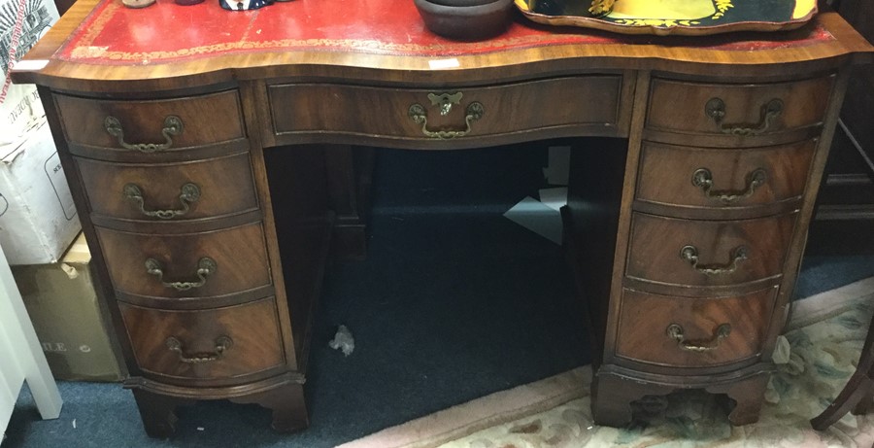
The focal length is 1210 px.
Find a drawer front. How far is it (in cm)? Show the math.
Position in the image: (431, 121)
Edge pixels: (271, 113), (618, 104)
Apparent size = √((618 - 271)² + (113 - 104)²) = 347 px
Physical size ≈ 52.4 cm
Distance = focal length × physical size / apparent size = 1210 × 52.4 / 347 = 182.7 cm
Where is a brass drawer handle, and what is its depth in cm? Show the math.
Position in the image: (145, 147)
Edge pixels: (106, 130), (181, 133)
Apparent size = √((181 - 106)² + (133 - 130)²) = 75 px
Physical size ≈ 11.2 cm
Distance = focal length × physical size / apparent size = 1210 × 11.2 / 75 = 180.7 cm
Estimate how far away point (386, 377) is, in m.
2.317
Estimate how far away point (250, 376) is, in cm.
210.8
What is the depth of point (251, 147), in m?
1.869
